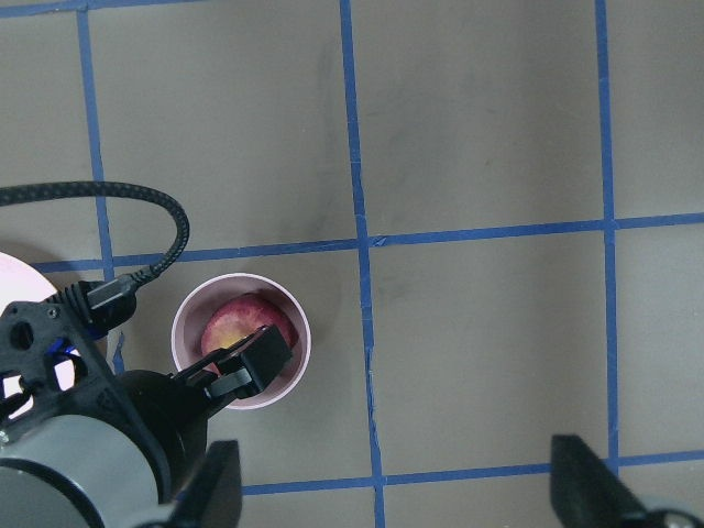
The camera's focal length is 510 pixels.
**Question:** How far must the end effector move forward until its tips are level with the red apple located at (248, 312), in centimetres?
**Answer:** 28.6 cm

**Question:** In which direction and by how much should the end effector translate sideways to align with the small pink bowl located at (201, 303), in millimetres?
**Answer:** 152 mm left

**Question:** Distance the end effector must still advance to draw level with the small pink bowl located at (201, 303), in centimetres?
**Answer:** 29.9 cm

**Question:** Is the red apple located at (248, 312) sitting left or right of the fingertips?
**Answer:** left

